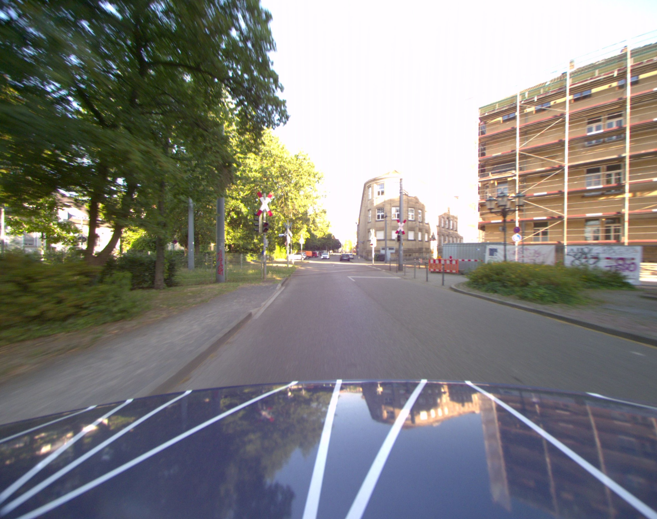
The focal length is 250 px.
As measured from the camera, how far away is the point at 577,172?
19033 mm

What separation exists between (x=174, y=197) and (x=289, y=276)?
337 inches

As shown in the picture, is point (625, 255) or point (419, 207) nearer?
point (625, 255)

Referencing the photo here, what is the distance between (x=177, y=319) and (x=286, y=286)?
251 inches

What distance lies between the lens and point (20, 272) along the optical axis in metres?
4.40

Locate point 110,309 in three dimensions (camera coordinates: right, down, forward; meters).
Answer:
(-4.31, 0.99, 5.21)

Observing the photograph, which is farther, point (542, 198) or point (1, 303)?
point (542, 198)

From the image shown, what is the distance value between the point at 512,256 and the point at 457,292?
754cm

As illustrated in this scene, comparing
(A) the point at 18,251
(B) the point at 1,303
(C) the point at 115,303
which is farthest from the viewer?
(A) the point at 18,251

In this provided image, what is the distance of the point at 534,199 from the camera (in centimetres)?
2087

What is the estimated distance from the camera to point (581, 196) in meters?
18.9

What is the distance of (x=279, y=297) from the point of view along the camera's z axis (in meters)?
9.37

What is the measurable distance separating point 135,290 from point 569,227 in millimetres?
28700

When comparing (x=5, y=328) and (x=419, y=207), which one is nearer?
(x=5, y=328)

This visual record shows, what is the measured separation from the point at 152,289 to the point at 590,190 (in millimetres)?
27983

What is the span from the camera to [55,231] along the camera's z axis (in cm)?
2179

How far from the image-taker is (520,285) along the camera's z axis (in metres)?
7.70

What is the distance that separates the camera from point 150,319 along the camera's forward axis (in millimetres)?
5727

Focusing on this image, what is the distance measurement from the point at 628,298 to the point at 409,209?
133 ft

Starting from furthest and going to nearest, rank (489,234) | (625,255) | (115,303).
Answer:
(489,234) > (625,255) > (115,303)

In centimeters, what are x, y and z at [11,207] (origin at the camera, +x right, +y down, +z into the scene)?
(-618, -103, 519)

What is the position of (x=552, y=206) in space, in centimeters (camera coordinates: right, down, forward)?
(1895, -446, 2012)

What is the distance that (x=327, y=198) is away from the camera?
128 ft
